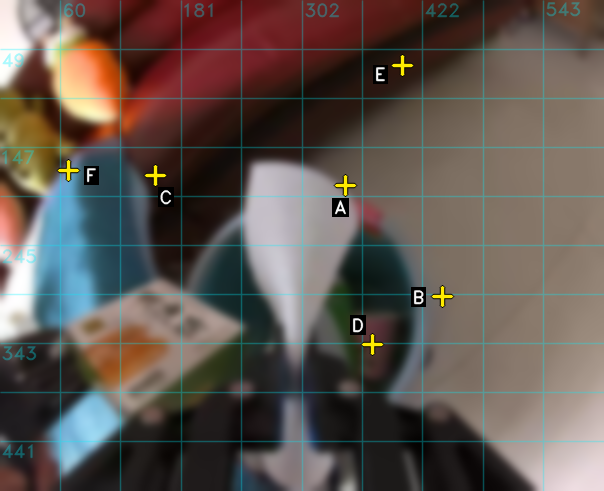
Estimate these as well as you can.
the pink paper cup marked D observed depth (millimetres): 347
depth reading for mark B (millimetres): 582
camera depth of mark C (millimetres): 507
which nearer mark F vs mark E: mark F
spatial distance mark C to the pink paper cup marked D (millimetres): 493
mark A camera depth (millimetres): 773
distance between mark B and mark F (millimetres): 889
